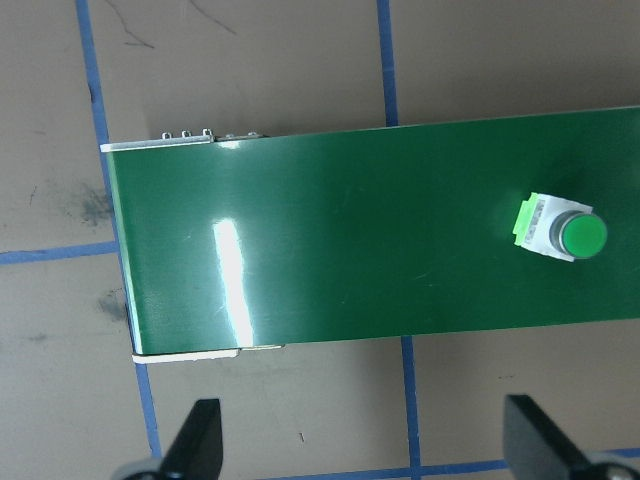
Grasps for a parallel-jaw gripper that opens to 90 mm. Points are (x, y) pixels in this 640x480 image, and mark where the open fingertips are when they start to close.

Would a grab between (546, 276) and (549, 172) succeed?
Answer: Yes

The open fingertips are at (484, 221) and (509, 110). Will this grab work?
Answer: No

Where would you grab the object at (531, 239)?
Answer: [[540, 279], [570, 172]]

